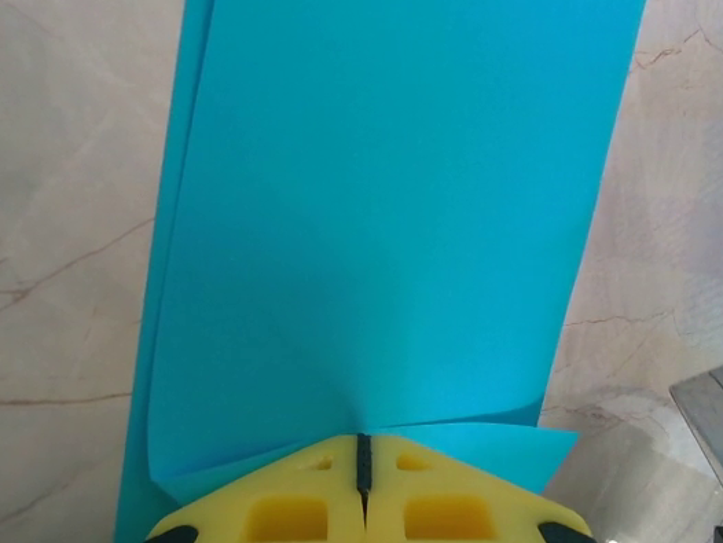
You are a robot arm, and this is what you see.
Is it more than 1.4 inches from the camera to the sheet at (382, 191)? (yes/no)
yes
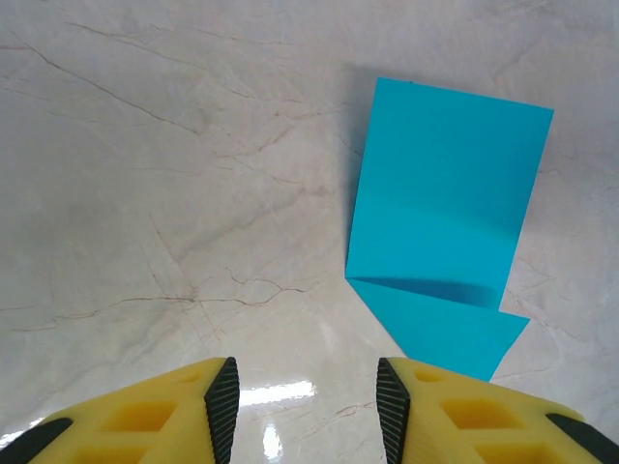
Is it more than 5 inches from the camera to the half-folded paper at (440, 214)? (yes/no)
yes
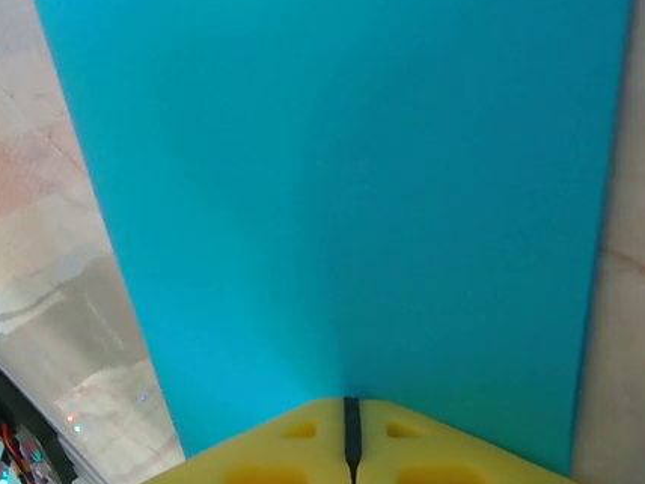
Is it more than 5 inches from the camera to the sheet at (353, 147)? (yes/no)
no
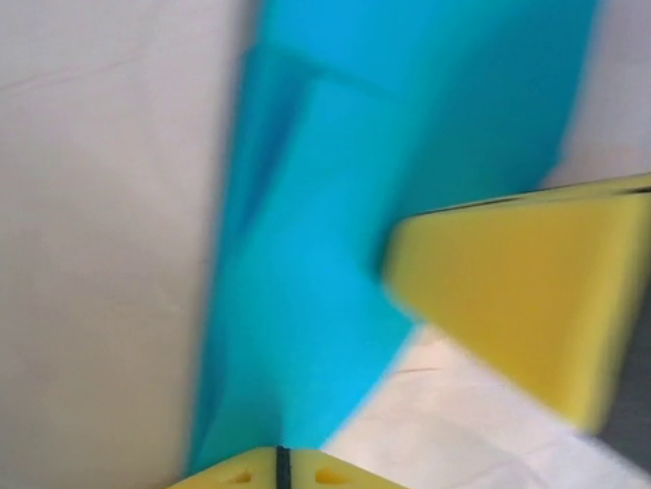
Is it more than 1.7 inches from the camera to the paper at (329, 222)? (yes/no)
yes
